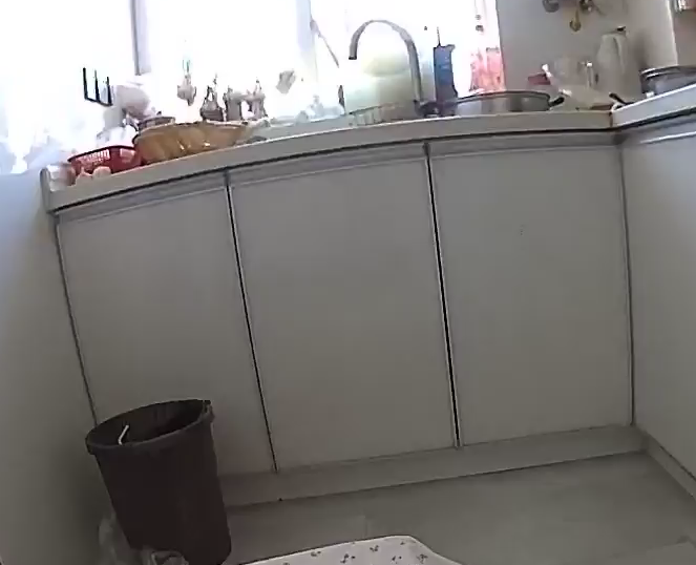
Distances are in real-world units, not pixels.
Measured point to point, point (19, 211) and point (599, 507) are 4 feet apart.
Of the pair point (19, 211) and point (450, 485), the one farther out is point (450, 485).
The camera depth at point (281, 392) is 4 feet.
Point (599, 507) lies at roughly 4 feet from the camera.
